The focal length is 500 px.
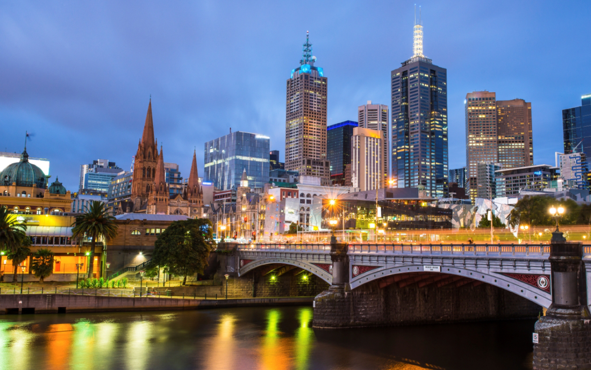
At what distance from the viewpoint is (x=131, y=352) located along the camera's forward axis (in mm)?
44219

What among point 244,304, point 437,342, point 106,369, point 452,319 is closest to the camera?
point 106,369

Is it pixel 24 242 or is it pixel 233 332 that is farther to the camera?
pixel 24 242

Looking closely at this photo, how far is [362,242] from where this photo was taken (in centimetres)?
6291

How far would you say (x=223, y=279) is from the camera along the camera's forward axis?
79875mm

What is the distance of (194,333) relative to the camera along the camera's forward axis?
174 ft

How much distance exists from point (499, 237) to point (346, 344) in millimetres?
28675

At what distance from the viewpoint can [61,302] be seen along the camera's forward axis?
2477 inches

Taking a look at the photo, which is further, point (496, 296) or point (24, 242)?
point (24, 242)

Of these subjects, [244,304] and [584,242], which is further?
[244,304]

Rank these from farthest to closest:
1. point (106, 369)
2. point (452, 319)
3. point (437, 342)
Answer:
point (452, 319) → point (437, 342) → point (106, 369)

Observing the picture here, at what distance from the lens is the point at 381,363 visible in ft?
135

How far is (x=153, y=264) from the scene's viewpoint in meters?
77.4

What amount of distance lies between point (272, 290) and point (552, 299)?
5165 centimetres

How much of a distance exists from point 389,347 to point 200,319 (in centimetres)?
2508

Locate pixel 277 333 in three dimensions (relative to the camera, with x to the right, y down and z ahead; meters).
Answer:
(-1.91, 15.66, 53.19)

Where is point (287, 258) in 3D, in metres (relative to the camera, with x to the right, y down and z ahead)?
(-1.02, 9.41, 64.75)

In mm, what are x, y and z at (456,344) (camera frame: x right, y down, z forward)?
(15176, 14989, 47500)

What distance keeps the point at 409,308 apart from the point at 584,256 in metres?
24.8

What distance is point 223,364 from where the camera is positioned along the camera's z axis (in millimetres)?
40844

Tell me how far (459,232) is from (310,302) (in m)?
24.1

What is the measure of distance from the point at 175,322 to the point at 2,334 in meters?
17.3

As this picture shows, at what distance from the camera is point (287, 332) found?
53.6 m
